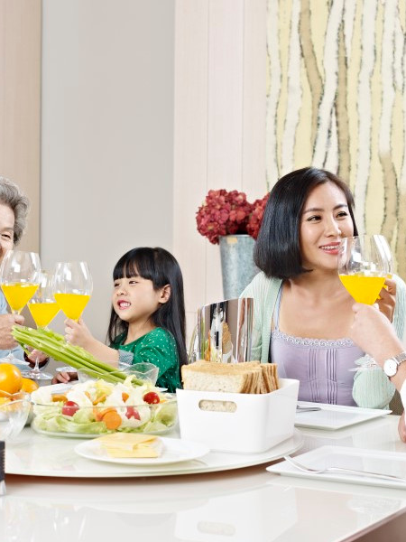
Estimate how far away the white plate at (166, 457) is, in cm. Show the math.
Endpoints: (76, 453), (210, 450)
Physical size ~ 20.4 cm
Size in pixels = sqrt((210 - 76)**2 + (453 - 450)**2) = 134 px
Focal length ~ 880 px
Distance = focal length * physical size / size in pixels = 880 * 20.4 / 134 = 134.0 cm
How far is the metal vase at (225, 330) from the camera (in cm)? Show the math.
Endpoints: (223, 300), (223, 363)
Physical size ~ 12.1 cm
Size in pixels = 363 - 300 = 63 px
Distance = focal length * physical size / size in pixels = 880 * 12.1 / 63 = 169.0 cm
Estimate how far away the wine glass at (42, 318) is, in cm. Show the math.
Endpoints: (45, 271), (40, 380)
Physical size ~ 25.2 cm
Size in pixels = sqrt((45 - 40)**2 + (380 - 271)**2) = 109 px
Distance = focal length * physical size / size in pixels = 880 * 25.2 / 109 = 203.4 cm
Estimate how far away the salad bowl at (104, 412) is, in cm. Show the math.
Endpoints: (31, 412), (177, 404)
Physical size ~ 25.5 cm
Size in pixels = sqrt((177 - 31)**2 + (412 - 404)**2) = 146 px
Distance = focal length * physical size / size in pixels = 880 * 25.5 / 146 = 153.7 cm
